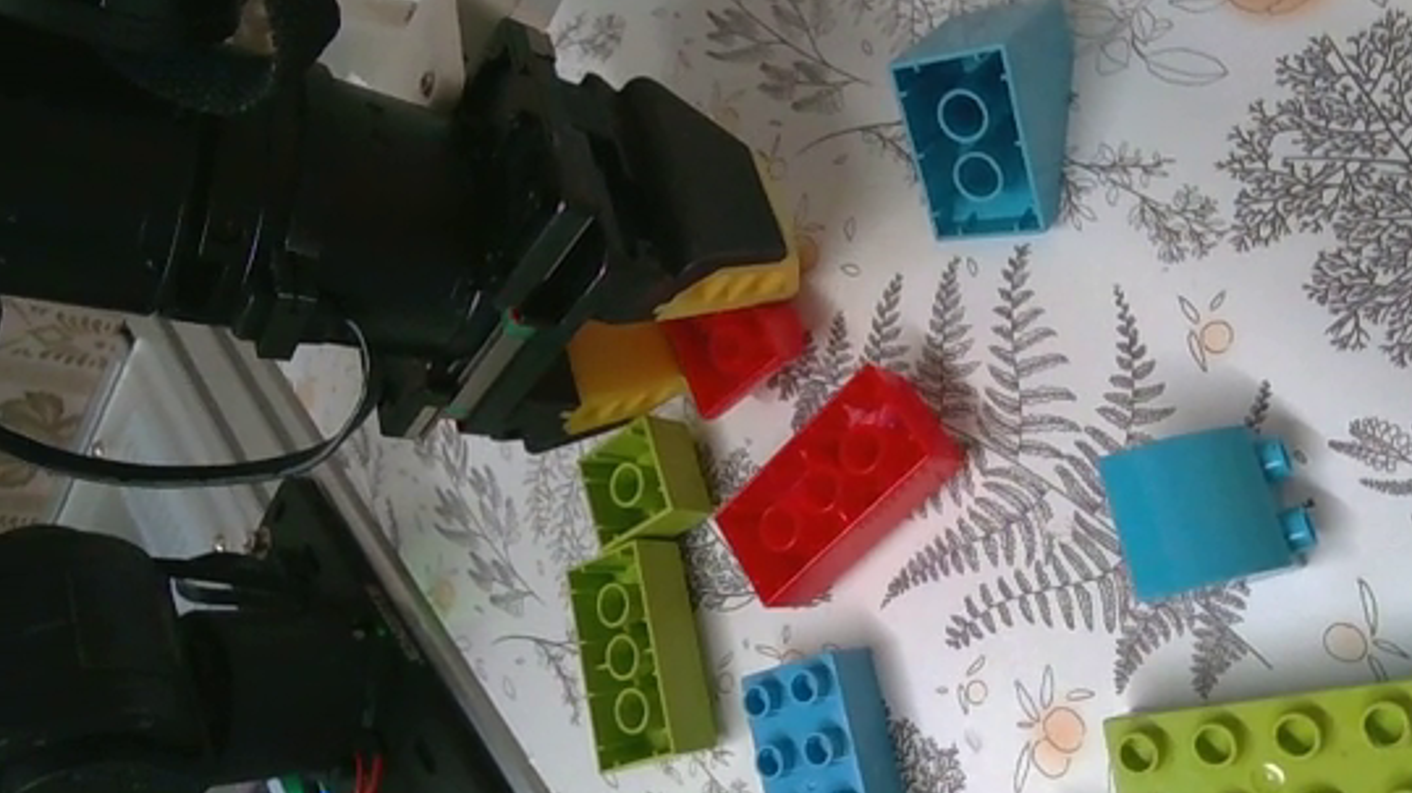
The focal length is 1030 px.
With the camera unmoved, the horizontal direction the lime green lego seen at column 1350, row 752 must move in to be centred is left.
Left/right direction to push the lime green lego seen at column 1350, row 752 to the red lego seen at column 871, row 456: left.
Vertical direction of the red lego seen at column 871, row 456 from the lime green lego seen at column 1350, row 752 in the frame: up
